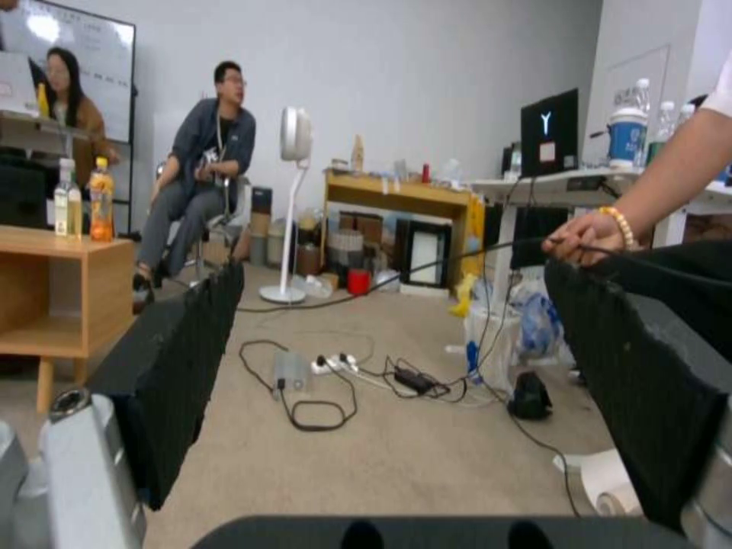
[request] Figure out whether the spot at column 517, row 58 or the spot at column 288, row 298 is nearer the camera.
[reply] The spot at column 288, row 298
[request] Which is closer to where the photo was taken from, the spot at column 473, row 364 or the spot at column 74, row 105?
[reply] The spot at column 473, row 364
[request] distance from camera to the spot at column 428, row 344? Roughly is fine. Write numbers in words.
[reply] Two hundred thirteen centimetres
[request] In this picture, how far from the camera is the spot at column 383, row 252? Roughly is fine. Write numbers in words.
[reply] Four hundred one centimetres
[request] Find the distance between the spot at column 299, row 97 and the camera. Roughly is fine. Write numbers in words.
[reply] Three hundred ninety-nine centimetres
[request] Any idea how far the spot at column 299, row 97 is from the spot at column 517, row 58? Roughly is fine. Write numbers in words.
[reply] Two hundred fifty-eight centimetres
